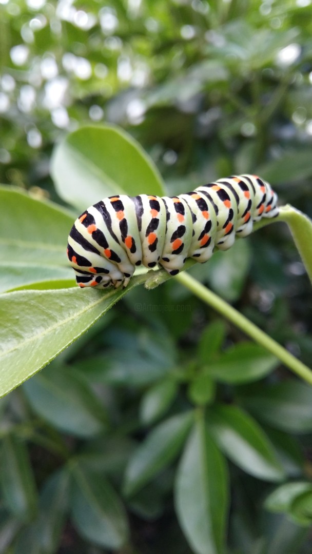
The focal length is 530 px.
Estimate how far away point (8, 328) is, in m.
0.068
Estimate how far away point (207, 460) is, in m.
0.135
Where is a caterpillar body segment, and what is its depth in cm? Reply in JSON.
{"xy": [164, 229], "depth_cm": 8.9}
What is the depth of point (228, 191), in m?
0.096
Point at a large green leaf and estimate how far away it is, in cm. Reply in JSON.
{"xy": [102, 166], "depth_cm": 11.1}
